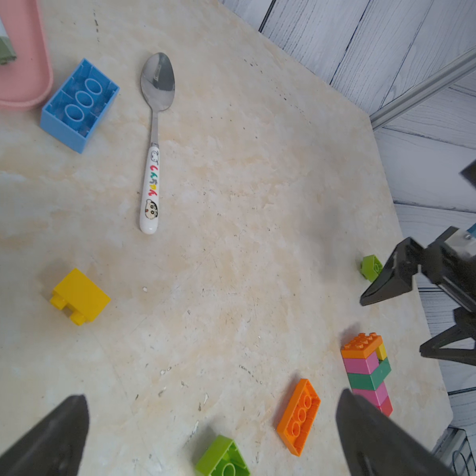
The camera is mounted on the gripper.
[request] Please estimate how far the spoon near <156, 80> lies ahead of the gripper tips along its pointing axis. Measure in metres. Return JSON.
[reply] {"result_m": 0.252}
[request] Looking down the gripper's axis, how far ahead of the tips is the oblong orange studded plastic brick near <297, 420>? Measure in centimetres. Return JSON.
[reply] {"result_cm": 11.0}
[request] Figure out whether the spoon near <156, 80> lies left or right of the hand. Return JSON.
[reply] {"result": "left"}
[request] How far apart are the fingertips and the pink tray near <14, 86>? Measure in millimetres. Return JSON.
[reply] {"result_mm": 240}
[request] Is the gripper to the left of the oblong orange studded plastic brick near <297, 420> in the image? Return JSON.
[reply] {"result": true}
